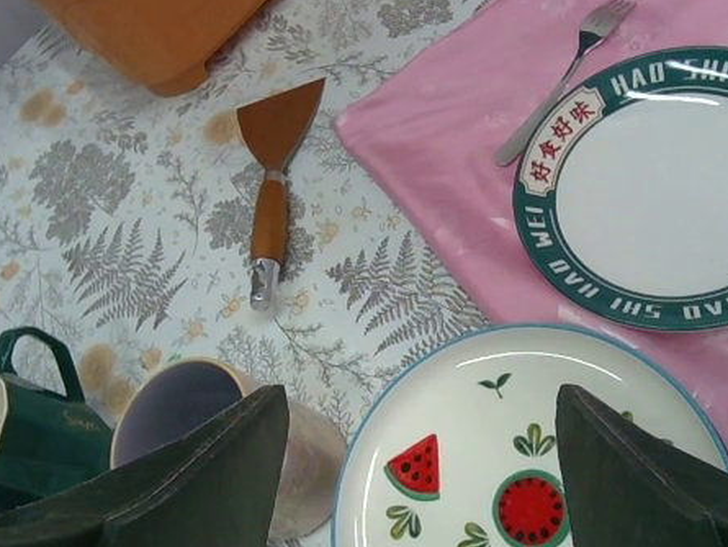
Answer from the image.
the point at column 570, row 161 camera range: 42.7 centimetres
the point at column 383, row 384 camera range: 42.5 centimetres
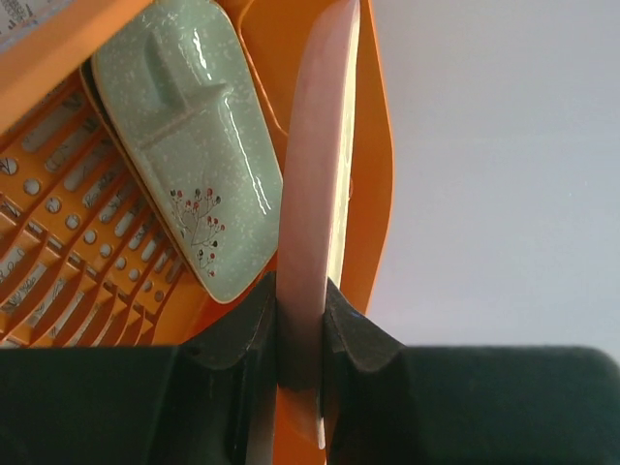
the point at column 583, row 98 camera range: 32.3 centimetres
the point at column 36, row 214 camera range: 21.4 centimetres
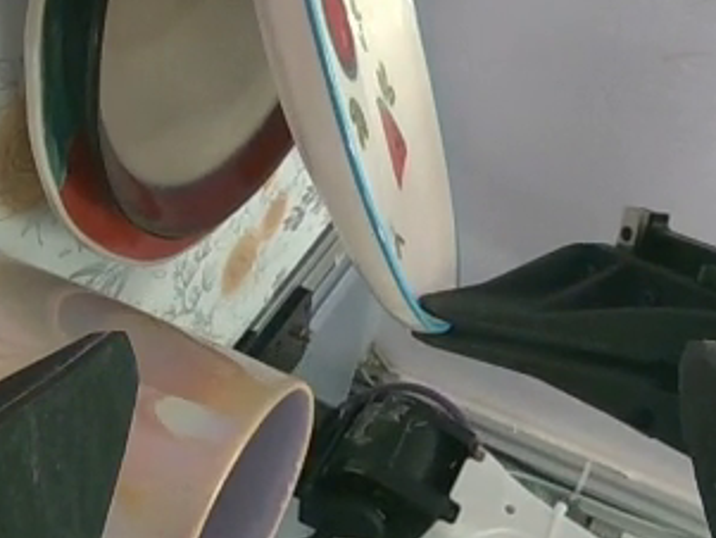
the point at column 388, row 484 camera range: 54.1 centimetres
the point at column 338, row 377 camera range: 86.4 centimetres
